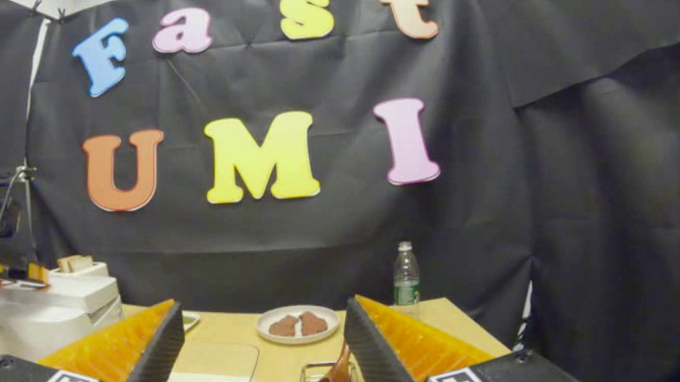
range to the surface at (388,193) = 101 centimeters
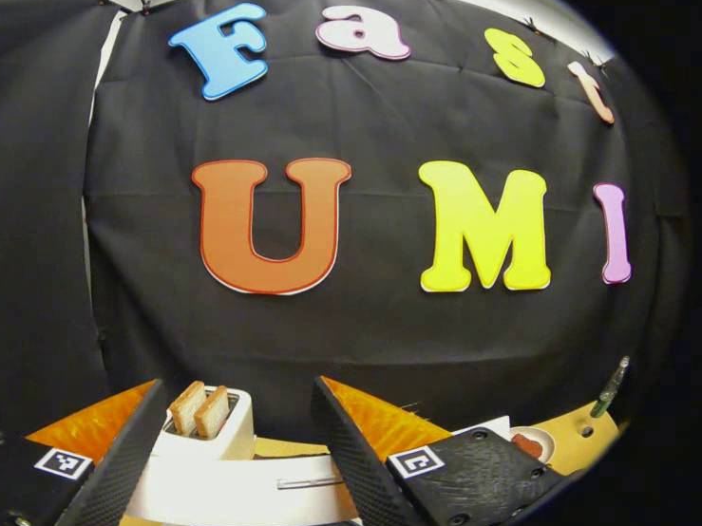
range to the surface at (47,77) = 26 centimeters
